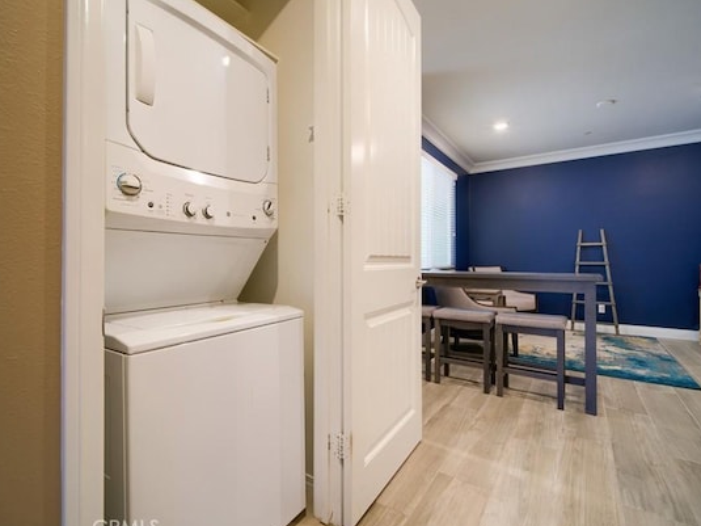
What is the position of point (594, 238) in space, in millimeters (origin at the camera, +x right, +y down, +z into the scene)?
(3247, -338, 4688)

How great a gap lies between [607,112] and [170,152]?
4.24m

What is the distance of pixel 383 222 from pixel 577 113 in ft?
11.0

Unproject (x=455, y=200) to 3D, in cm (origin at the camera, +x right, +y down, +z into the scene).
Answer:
(153, -94, 505)

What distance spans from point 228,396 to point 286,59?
1326 millimetres

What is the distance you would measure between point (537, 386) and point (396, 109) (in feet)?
7.80

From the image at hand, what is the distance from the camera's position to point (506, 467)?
1630mm

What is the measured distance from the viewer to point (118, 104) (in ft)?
2.72

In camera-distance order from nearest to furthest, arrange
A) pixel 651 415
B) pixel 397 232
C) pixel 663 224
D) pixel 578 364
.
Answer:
1. pixel 397 232
2. pixel 651 415
3. pixel 578 364
4. pixel 663 224

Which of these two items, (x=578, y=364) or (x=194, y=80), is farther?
(x=578, y=364)

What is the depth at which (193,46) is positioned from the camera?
3.34 ft

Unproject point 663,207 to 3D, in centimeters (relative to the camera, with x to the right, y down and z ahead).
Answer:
(382, -68, 433)

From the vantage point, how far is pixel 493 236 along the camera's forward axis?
17.3 ft

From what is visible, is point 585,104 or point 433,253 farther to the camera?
point 433,253

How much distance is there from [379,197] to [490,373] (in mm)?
1944

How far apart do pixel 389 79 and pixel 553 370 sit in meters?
2.40

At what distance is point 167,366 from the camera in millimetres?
795

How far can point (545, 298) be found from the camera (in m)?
4.84

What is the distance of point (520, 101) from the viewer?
328cm

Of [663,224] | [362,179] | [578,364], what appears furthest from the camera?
[663,224]

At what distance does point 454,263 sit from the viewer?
4.97 metres

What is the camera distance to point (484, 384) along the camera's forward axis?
8.39 ft
